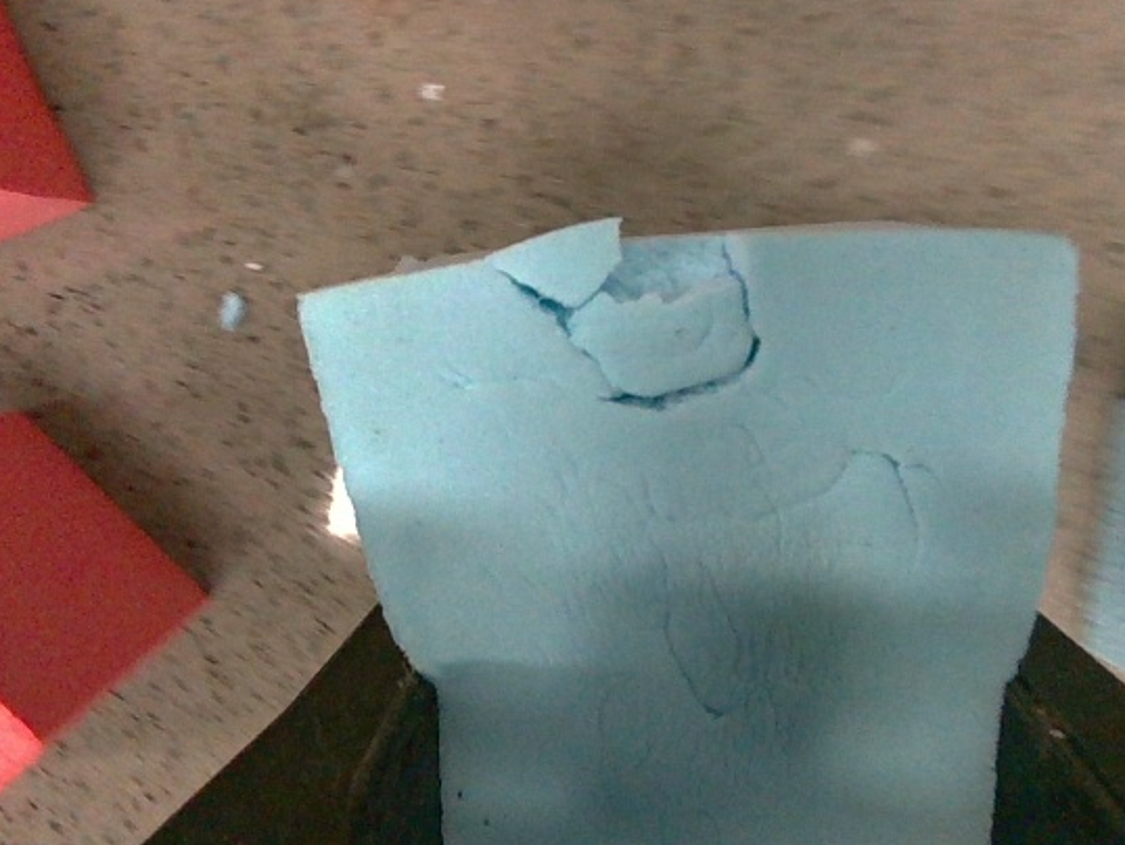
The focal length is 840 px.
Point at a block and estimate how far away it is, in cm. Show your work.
Pixel: (705, 517)
Edge pixels: (364, 546), (1048, 546)
Apparent size = 1048 − 364 = 684 px
Physical size ≈ 5.7 cm
Depth = focal length × physical size / apparent size = 840 × 5.7 / 684 = 7.0 cm
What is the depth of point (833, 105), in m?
0.17
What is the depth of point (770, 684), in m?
0.07
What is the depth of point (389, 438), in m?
0.07
